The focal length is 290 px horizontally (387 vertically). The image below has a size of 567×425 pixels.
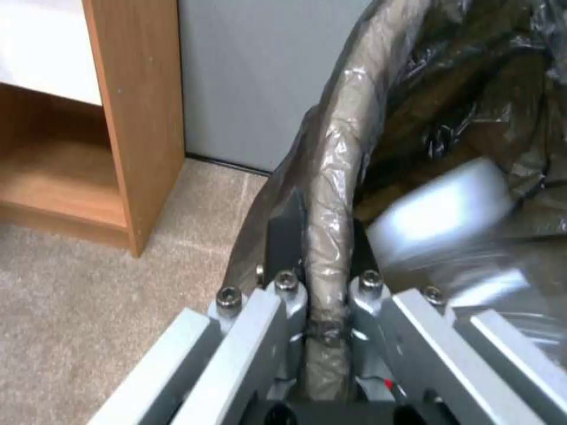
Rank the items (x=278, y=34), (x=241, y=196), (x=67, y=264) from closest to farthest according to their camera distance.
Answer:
1. (x=67, y=264)
2. (x=278, y=34)
3. (x=241, y=196)

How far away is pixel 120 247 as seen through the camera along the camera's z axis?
61.6cm

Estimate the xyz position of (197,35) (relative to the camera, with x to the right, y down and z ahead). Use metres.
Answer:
(-0.199, -0.314, 0.676)

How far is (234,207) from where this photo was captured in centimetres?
75.2

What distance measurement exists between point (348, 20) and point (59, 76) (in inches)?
21.45

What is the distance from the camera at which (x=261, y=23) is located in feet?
2.138

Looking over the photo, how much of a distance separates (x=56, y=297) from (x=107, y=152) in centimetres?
28.0

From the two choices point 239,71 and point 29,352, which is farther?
point 239,71

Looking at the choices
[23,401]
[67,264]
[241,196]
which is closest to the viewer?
[23,401]

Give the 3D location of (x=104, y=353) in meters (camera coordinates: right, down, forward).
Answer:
(-0.305, 0.181, 0.490)

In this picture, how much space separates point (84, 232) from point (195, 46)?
0.399 meters

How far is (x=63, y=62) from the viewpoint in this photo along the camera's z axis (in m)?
0.419

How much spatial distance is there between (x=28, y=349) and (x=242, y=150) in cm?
55.1

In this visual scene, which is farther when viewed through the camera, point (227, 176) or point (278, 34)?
point (227, 176)

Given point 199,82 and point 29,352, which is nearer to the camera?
point 29,352

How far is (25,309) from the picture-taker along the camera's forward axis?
51.1 centimetres

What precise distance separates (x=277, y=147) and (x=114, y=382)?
0.545m

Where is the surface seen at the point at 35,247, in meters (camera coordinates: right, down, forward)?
(-0.505, 0.053, 0.585)

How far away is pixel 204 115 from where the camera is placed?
774mm

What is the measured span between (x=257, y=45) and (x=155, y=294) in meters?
0.470

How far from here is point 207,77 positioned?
722 mm

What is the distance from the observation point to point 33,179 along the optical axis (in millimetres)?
608

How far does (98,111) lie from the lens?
76.5 centimetres
